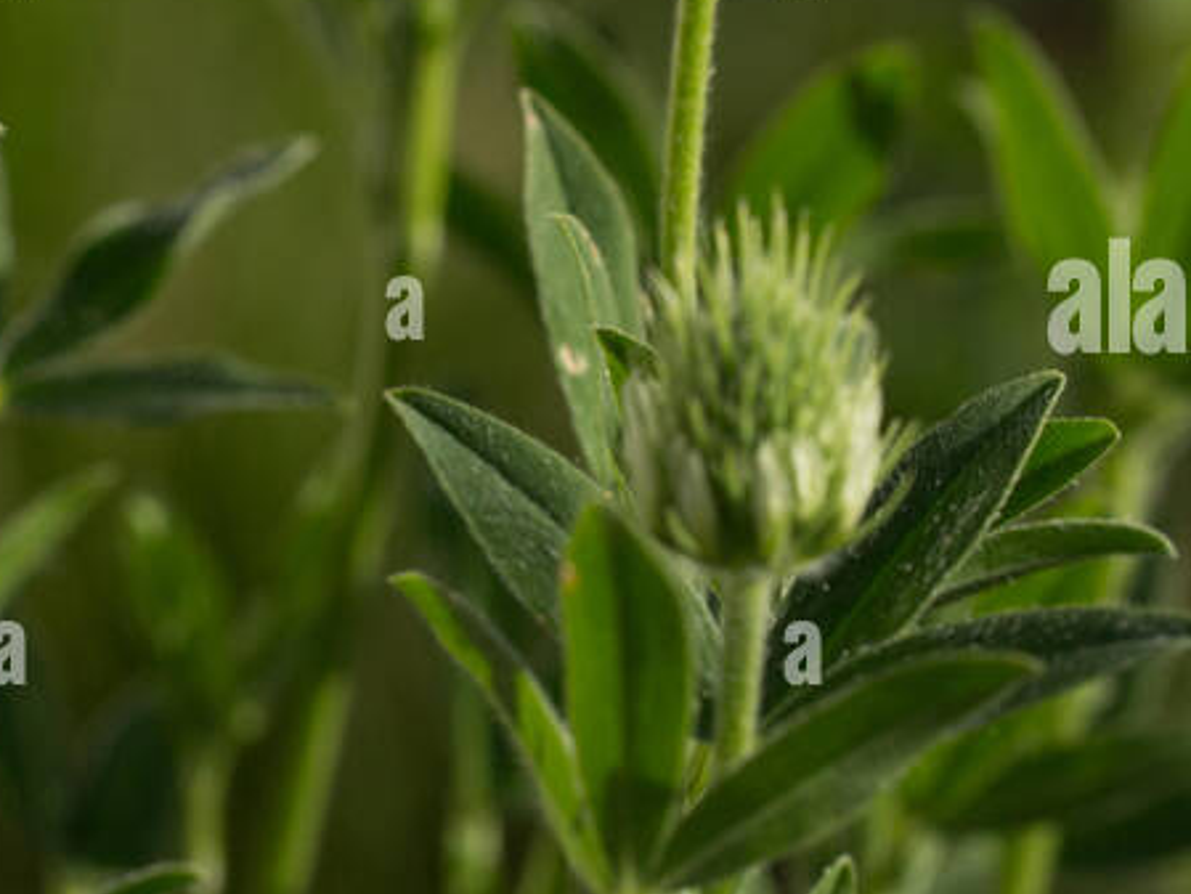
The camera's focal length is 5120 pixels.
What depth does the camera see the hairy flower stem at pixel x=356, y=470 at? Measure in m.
The camera is 0.305 m from the hairy flower stem at pixel x=356, y=470.
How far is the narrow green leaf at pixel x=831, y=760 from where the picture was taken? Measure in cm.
Somewhere near 23.5 cm.
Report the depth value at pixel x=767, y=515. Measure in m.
0.235 m from the camera.
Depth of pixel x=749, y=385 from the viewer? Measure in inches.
9.3 in, roughly.
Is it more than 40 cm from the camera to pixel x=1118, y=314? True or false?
False
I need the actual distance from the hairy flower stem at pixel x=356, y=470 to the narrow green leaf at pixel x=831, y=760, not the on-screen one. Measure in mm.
That's roughly 74 mm.
